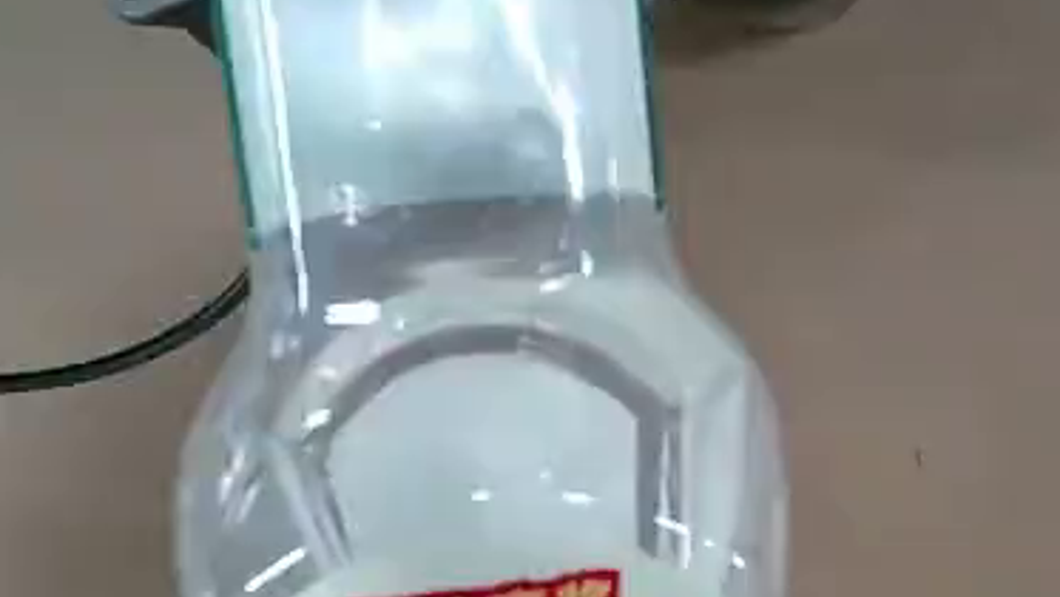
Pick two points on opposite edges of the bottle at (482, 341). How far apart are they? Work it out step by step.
True size: about 4.8 cm
Endpoints: (240, 341), (737, 341)
Apparent size = 737 - 240 = 497 px
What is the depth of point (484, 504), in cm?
9.5
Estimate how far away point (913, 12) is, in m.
0.48
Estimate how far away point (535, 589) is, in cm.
9.3
